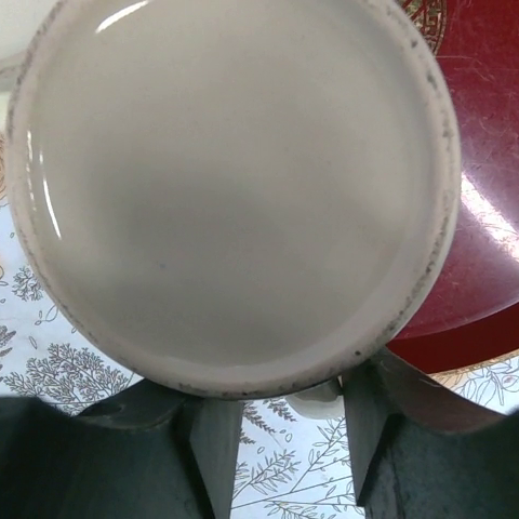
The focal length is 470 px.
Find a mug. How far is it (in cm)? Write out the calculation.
Position in the image: (231, 146)
Edges: (9, 199), (457, 199)
Size in pixels = 457 − 9 = 448 px
Actual size ≈ 7.6 cm
Depth = focal length × actual size ÷ size in pixels = 470 × 7.6 ÷ 448 = 8.0 cm
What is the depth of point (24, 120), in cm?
7.7
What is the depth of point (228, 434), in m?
0.105
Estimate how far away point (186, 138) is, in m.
0.075
